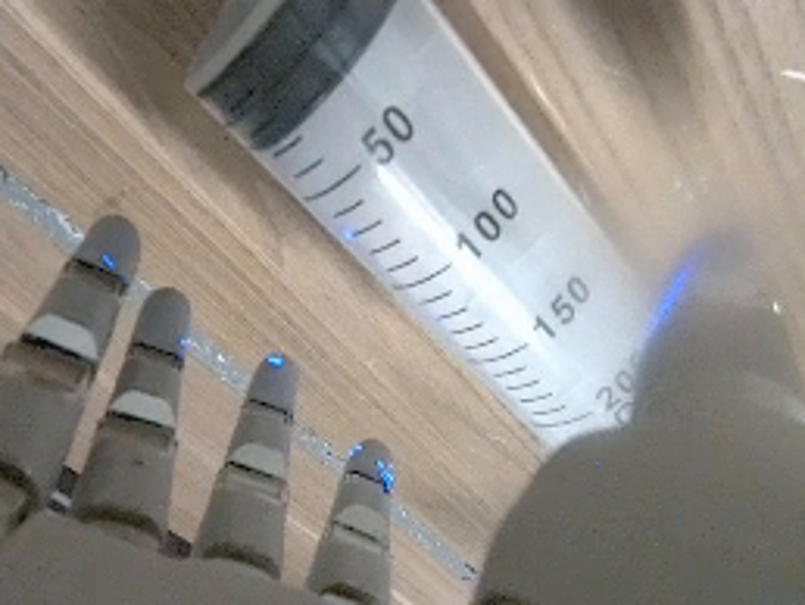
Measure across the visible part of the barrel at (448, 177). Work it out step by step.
Actual span ≈ 4.4 cm
Edges: (352, 254), (520, 120)
Span in pixels = √((520 - 352)² + (254 - 120)²) = 215 px
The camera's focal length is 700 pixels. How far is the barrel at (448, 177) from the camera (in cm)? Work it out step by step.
Distance = focal length · actual span / span in pixels = 700 · 4.4 / 215 = 14.3 cm
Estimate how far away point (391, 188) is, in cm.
14.1
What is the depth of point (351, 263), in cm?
24.0
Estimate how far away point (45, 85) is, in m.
0.216
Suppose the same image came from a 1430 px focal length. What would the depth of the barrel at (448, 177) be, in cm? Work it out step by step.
Distance = focal length · actual span / span in pixels = 1430 · 4.4 / 215 = 29.3 cm
